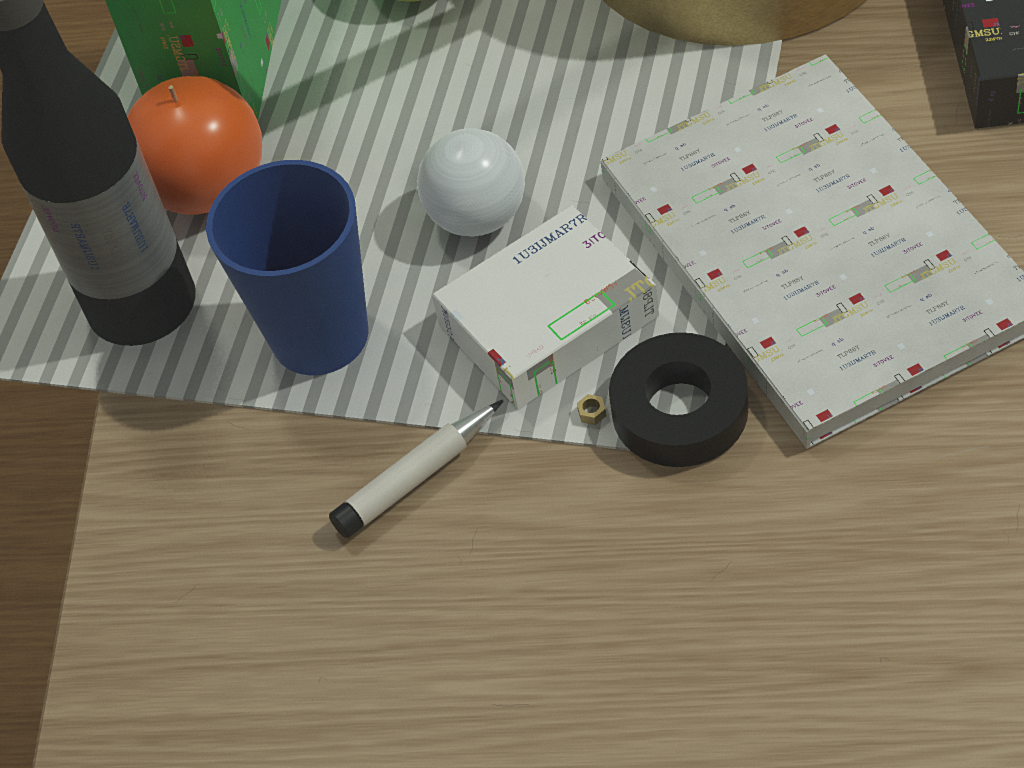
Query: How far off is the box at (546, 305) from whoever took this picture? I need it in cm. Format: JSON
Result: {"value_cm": 97.6}
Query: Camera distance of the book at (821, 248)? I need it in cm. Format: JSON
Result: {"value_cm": 99.0}
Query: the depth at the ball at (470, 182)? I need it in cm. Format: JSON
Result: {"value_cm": 99.9}
